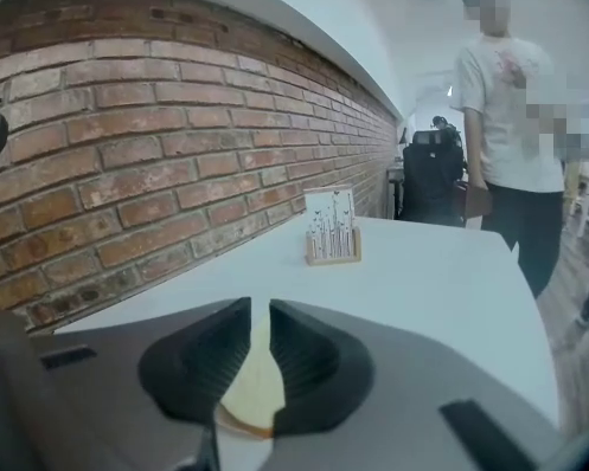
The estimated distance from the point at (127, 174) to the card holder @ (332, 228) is 399mm.
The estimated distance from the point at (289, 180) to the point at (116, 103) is 508mm.
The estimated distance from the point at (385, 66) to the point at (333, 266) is 2007mm.
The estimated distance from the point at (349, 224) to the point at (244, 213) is 267mm.
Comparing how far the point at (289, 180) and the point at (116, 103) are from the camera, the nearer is the point at (116, 103).
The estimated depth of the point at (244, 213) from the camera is 459mm.
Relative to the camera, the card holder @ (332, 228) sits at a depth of 340mm.
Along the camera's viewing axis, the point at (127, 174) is 227mm out.
